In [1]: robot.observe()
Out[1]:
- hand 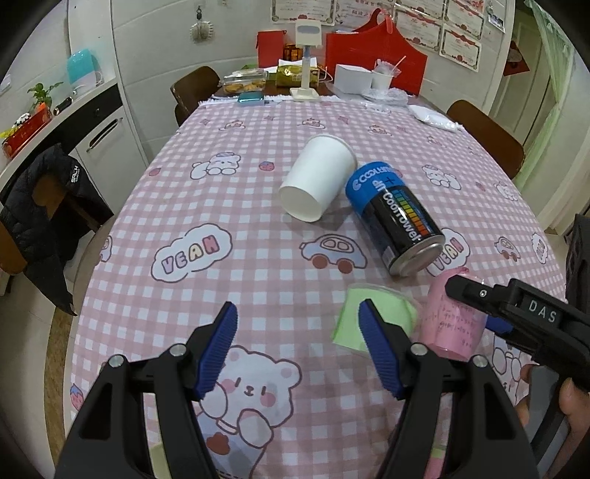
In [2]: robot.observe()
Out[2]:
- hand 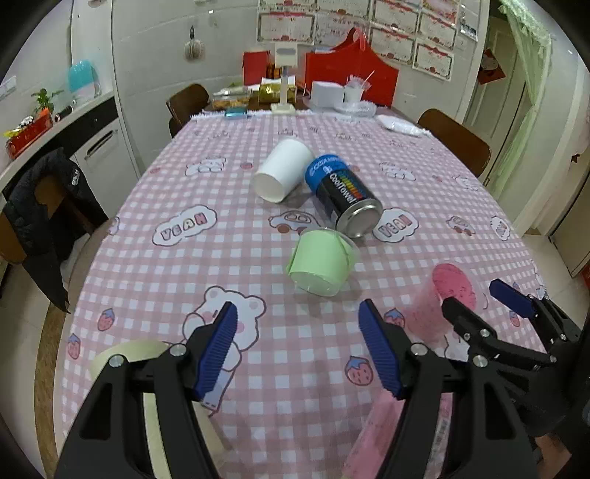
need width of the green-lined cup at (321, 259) It measures about 6 cm.
